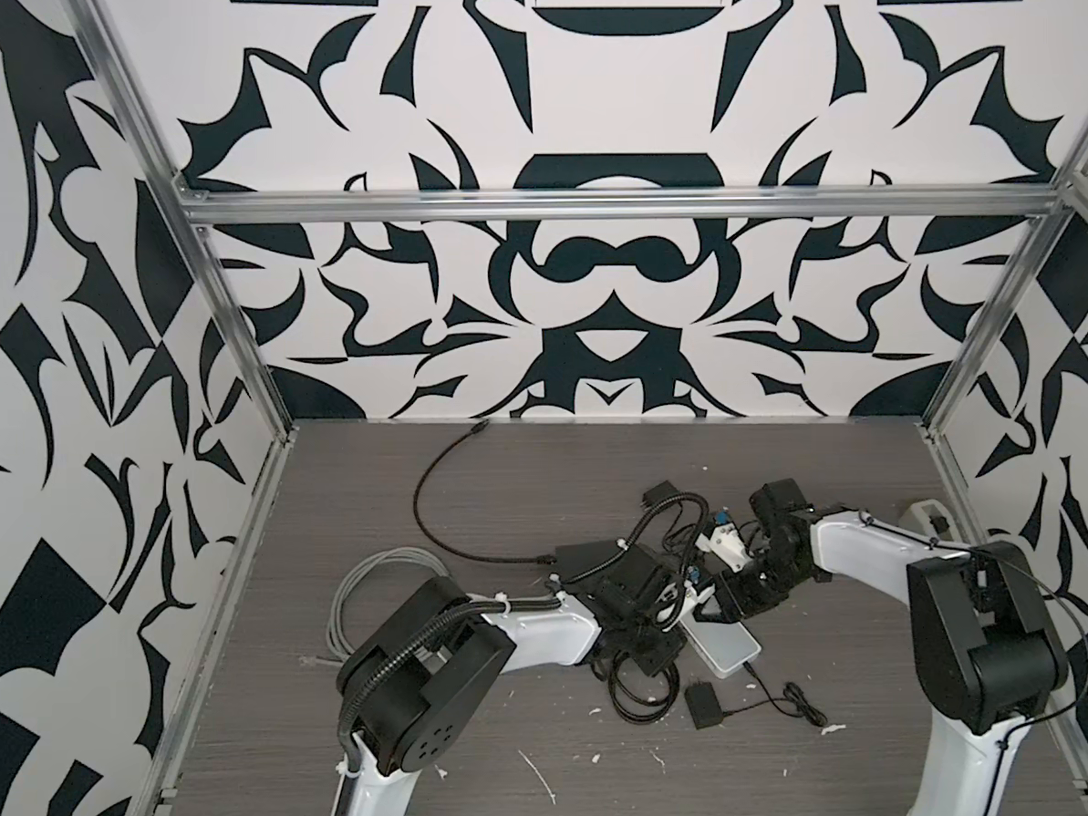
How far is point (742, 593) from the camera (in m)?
0.890
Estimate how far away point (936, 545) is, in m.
0.600
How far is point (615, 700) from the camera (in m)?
0.898
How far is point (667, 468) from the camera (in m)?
1.189
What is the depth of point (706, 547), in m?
0.949
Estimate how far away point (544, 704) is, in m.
0.910
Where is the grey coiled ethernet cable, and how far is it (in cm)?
(352, 576), 101.6 cm
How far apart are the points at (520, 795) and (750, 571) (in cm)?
39.7
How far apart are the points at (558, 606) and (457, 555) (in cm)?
42.3
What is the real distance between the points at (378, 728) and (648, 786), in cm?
44.6
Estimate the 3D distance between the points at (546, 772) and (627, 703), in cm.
13.2
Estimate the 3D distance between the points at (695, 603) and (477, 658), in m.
0.420
